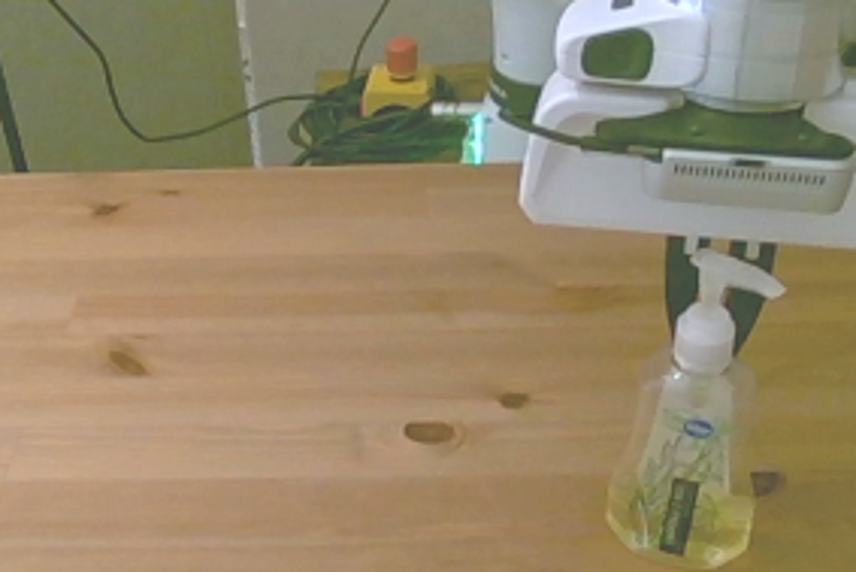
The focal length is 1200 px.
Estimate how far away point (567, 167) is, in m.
0.571
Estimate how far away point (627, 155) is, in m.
0.562
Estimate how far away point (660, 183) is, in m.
0.565
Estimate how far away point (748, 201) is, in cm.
56.0
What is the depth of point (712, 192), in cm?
56.2
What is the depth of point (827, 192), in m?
0.551
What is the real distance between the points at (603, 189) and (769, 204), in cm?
7.7
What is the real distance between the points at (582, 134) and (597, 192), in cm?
2.9
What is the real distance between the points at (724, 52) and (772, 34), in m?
0.021
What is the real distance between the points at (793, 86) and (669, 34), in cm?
5.7
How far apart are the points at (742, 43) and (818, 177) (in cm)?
8.5
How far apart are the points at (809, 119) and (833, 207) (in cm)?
4.5
